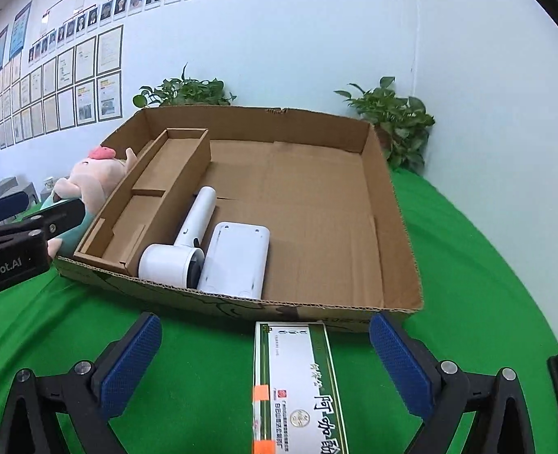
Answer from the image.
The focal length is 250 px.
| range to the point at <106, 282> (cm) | 21.5 |
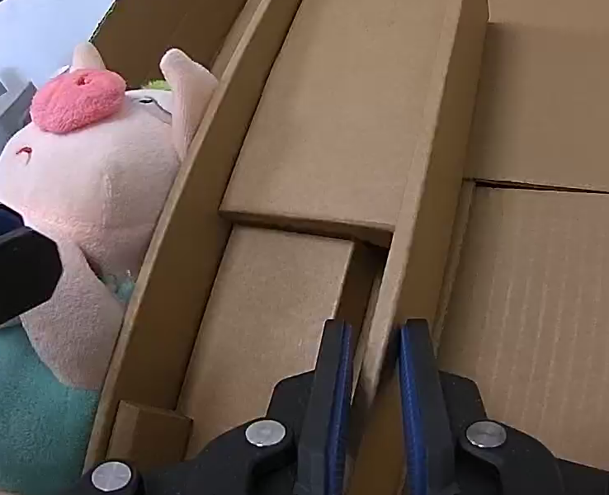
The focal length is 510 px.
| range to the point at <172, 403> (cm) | 15.3 |
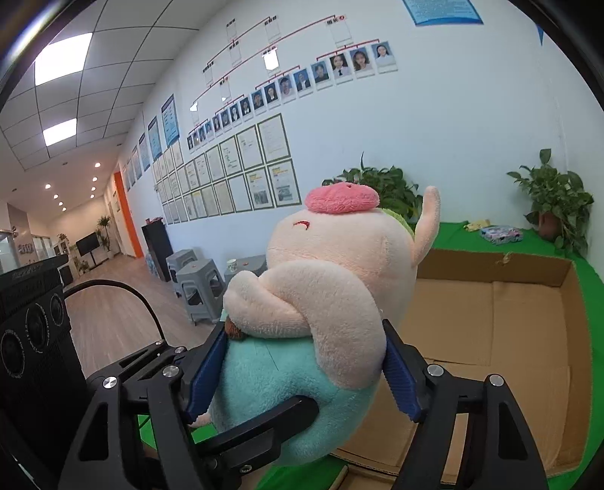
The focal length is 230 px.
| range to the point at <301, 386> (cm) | 8.1 |
